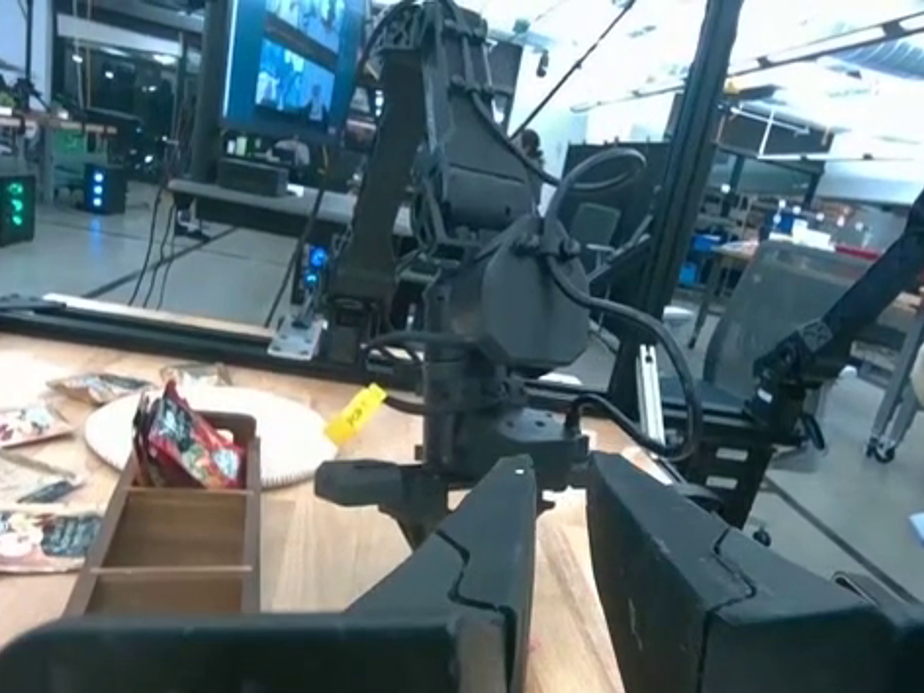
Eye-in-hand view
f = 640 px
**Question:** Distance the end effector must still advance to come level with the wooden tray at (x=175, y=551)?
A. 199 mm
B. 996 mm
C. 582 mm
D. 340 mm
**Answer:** A. 199 mm

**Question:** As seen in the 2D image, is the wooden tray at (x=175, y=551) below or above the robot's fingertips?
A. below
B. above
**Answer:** A. below

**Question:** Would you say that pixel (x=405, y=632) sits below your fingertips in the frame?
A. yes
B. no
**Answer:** A. yes

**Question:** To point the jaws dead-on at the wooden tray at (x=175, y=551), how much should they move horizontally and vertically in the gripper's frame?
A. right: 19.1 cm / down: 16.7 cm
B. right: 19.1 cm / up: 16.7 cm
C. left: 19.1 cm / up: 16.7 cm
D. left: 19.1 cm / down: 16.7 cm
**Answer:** D. left: 19.1 cm / down: 16.7 cm

